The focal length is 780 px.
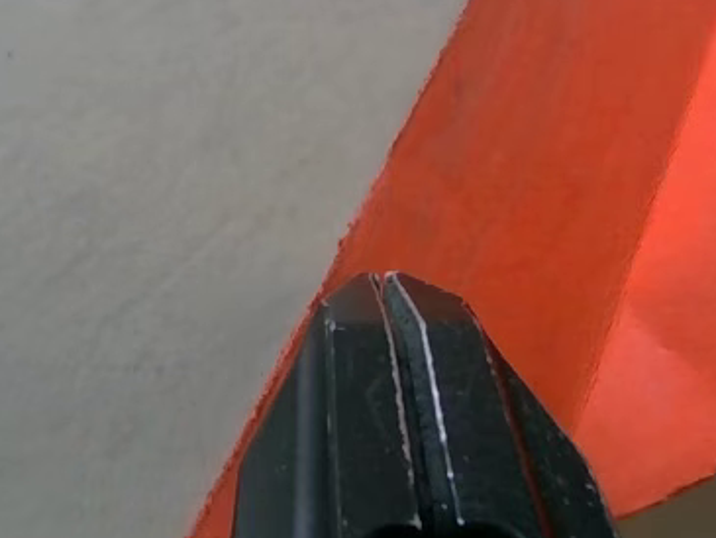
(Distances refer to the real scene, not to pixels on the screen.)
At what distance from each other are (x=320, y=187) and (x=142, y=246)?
26 mm

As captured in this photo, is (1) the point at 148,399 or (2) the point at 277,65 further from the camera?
(2) the point at 277,65

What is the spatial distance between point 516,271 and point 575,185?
0.058 ft

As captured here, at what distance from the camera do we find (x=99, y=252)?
0.10m

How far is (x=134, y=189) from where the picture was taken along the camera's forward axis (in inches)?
4.19

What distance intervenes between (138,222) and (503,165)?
0.05 m

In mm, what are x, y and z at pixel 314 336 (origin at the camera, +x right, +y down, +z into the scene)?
(-5, 7, 81)

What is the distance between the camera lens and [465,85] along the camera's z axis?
0.396 ft

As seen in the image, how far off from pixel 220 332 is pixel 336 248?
20mm

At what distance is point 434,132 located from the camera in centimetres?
11.7

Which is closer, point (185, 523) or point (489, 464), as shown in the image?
point (489, 464)

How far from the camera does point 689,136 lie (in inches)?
4.86

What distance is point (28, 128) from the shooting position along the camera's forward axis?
10.8cm

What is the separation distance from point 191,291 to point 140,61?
0.04 metres

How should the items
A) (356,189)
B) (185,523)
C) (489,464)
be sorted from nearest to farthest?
(489,464)
(185,523)
(356,189)

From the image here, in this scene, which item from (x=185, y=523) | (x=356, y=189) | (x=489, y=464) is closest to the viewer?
(x=489, y=464)

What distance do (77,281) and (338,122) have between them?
4.4 centimetres

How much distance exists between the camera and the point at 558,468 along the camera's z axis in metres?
0.07

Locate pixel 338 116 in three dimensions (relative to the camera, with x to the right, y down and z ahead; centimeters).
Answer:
(-0.3, -2.3, 11.6)

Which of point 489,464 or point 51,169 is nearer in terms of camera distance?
point 489,464

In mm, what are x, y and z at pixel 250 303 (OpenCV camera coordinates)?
(-14, 5, 102)

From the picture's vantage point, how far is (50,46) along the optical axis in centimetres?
11.3

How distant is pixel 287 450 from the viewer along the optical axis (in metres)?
0.07
